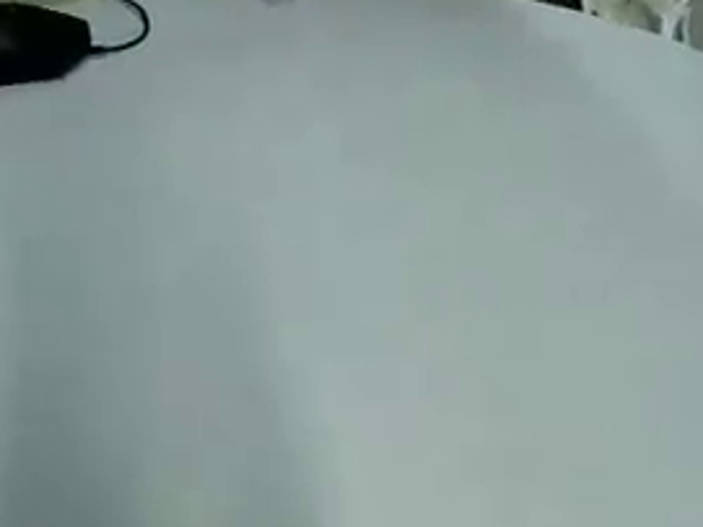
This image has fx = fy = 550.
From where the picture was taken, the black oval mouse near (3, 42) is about 9 in away.
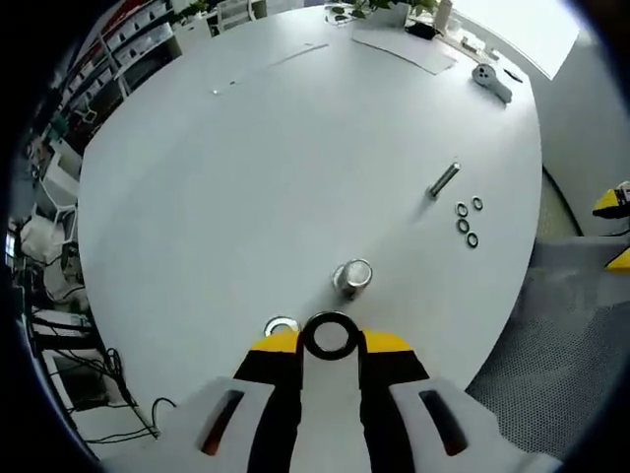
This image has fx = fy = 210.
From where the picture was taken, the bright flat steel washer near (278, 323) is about 7 in away.
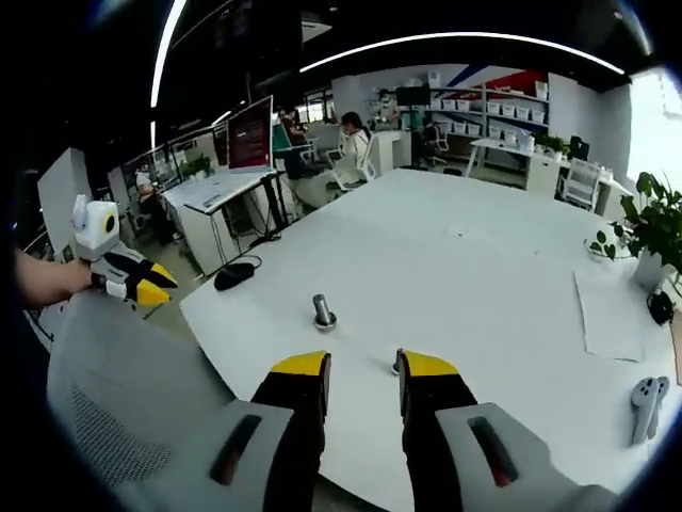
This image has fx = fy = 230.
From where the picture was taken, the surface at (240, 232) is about 85 in away.
